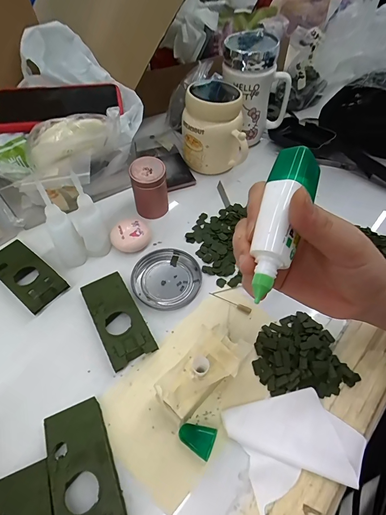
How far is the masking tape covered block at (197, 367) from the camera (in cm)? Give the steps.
Edges: (243, 341), (177, 419)
Physical size: about 9.3 cm
Size in pixels = sqrt((243 - 177)^2 + (419 - 341)^2) = 102 px
Focal length: about 310 px
Distance from the camera = focal length * physical size / size in pixels = 310 * 9.3 / 102 = 28.3 cm
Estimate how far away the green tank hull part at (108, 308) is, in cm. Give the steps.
Edges: (96, 280), (135, 358)
Physical size: about 9.2 cm
Size in pixels = sqrt((135 - 96)^2 + (358 - 280)^2) = 87 px
Distance from the camera = focal length * physical size / size in pixels = 310 * 9.2 / 87 = 32.8 cm
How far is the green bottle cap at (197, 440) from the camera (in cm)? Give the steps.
Edges: (178, 433), (213, 444)
Physical size: about 3.2 cm
Size in pixels = sqrt((213 - 178)^2 + (444 - 433)^2) = 37 px
Distance from the camera = focal length * physical size / size in pixels = 310 * 3.2 / 37 = 26.8 cm
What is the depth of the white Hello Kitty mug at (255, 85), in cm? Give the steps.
Edges: (242, 31), (273, 128)
Physical size: about 15.4 cm
Size in pixels = sqrt((273 - 242)^2 + (128 - 31)^2) = 102 px
Distance from the camera = focal length * physical size / size in pixels = 310 * 15.4 / 102 = 46.8 cm
